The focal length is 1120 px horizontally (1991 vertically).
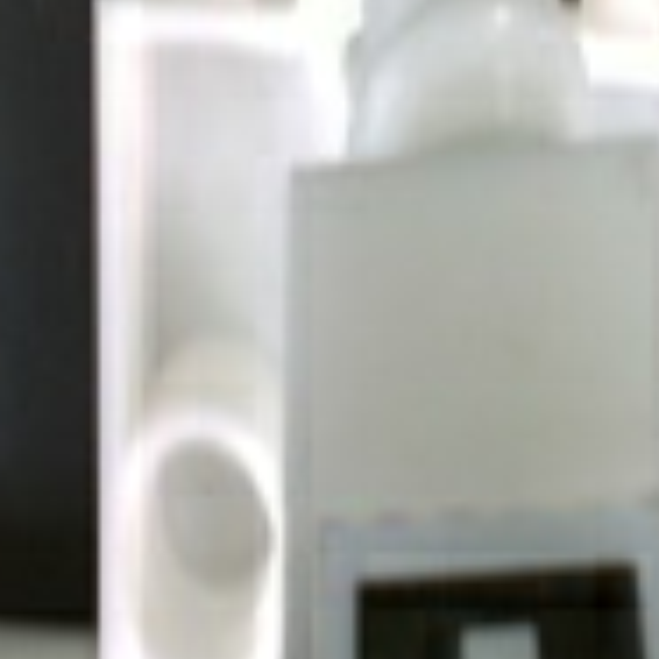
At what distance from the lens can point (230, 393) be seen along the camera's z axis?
206mm

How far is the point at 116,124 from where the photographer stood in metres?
0.187

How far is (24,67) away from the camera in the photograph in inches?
8.25

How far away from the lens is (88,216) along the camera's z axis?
8.38 inches

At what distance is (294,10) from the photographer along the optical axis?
0.189m

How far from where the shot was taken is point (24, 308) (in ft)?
0.710

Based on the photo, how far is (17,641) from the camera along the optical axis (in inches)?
8.72

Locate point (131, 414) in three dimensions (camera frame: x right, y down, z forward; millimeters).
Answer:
(-34, 8, 198)

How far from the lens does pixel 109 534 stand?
193mm

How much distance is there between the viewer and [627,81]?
0.184m
